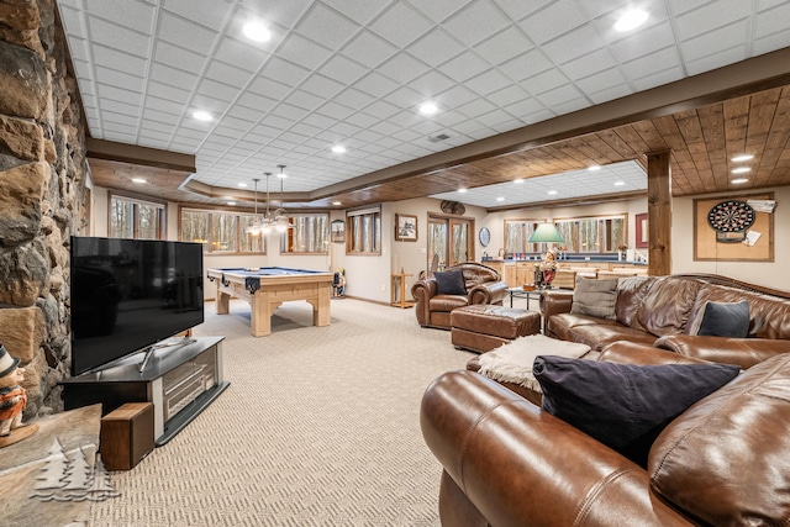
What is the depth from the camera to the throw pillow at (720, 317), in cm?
217.4
